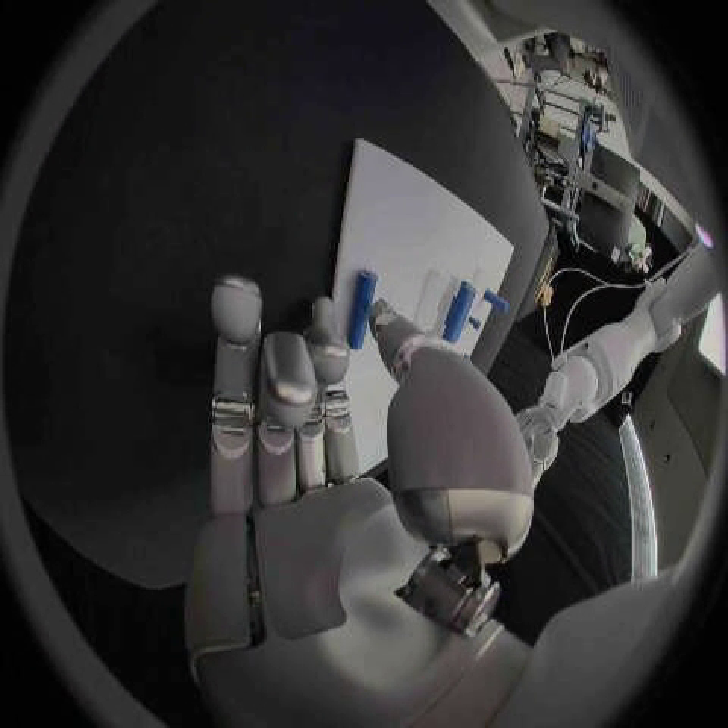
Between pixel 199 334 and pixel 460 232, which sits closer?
pixel 199 334

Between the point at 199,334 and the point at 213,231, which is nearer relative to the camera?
the point at 213,231

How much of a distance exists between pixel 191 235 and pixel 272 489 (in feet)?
0.360

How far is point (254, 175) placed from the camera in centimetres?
7.9

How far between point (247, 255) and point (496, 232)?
31.1 cm

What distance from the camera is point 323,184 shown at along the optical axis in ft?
0.335

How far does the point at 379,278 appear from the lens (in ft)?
0.519

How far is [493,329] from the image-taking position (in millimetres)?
476

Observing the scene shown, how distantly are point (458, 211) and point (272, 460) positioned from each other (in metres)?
0.227

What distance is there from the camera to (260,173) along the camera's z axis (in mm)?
81

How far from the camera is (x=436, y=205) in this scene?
150 mm

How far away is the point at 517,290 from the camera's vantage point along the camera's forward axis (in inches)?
18.76

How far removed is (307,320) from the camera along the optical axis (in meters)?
0.146

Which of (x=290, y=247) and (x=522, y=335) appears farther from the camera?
(x=522, y=335)

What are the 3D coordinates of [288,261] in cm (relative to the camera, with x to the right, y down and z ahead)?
(-4.3, -5.1, 11.6)

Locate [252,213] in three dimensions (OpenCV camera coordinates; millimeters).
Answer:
(-57, -65, 89)

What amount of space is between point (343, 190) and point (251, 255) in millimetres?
65

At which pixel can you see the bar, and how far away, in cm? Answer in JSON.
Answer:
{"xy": [361, 308], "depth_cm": 14.0}
